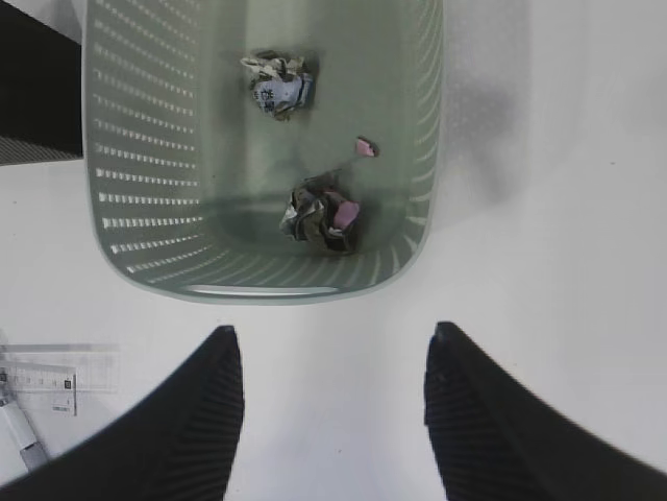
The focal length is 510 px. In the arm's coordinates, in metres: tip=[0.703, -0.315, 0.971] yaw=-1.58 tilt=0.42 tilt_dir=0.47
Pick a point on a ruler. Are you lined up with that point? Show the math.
Ruler: at (40, 386)
Going straight down, the gripper lands at: (371, 280)
Gap right in the picture: about -0.210 m
Gap up in the picture: about -0.081 m
Picture right, in the arm's axes = (cos(yaw), sin(yaw)) = (cos(-1.58), sin(-1.58)) = (-0.009, -1.000)
Picture up, in the arm's axes = (-sin(yaw), cos(yaw)) = (1.000, -0.009)
Move = gap right * picture right + gap up * picture up = -0.210 * (-0.009, -1.000) + (-0.081) * (1.000, -0.009) = (-0.079, 0.211) m
Goal = tip + move = (0.703, -0.315) + (-0.079, 0.211) = (0.624, -0.104) m
Distance to move = sqrt((-0.079)^2 + 0.211^2) = 0.225 m
Lined up (within 0.02 m)? 0.225 >= 0.02, so no
